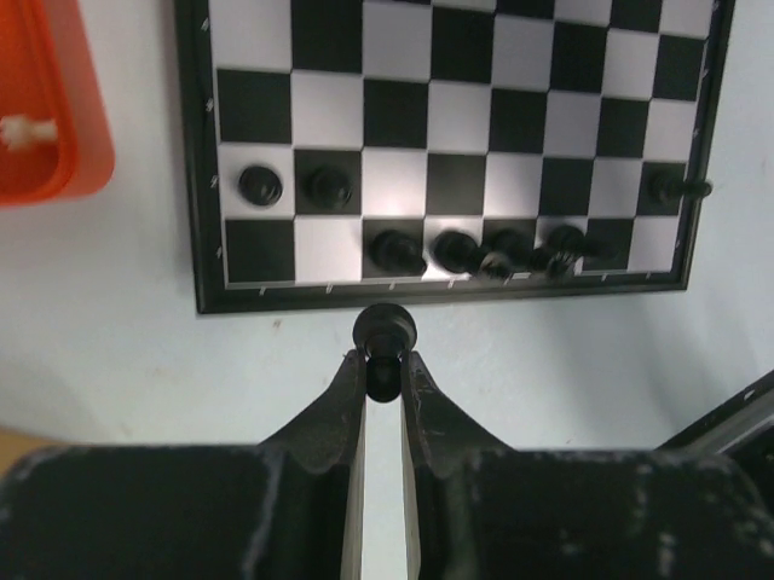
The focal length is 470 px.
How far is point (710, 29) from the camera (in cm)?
28.2
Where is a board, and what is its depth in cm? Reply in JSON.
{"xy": [477, 117], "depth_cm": 25.6}
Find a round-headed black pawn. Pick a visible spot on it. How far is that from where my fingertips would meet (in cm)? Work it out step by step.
Where the fingertips would meet: at (385, 349), depth ≈ 14.9 cm
Round-headed black pawn: at (329, 187), depth ≈ 24.1 cm
Ahead = object depth - fingertip depth = 24.1 - 14.9 = 9.2 cm
Right of the fingertips ≈ -3.0 cm
Down from the fingertips ≈ -7.1 cm
Straight-line distance = sqrt(ahead^2 + right^2 + down^2) = sqrt(9.2^2 + (-3.0)^2 + (-7.1)^2) = 12.0 cm
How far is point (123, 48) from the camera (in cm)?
22.5
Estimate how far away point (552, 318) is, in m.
0.323
